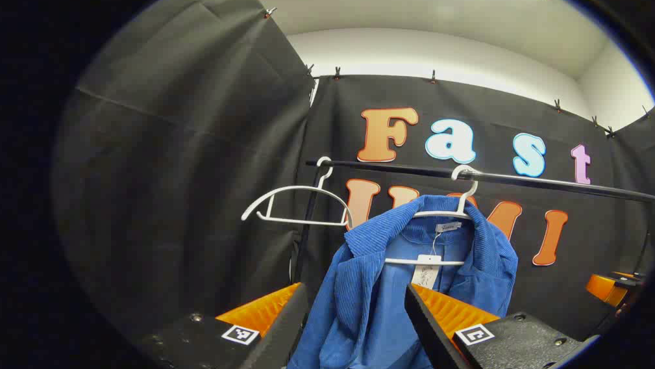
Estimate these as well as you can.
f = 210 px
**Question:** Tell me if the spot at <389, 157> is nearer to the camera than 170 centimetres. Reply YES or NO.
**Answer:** YES

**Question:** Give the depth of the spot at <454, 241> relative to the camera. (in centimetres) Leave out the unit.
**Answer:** 28.9

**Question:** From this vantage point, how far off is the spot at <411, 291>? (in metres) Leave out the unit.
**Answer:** 0.120

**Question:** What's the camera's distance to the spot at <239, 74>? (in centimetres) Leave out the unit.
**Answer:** 56.7

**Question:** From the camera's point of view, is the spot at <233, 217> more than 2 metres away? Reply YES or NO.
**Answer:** NO

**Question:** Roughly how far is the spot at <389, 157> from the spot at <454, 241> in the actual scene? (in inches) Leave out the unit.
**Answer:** 24.5

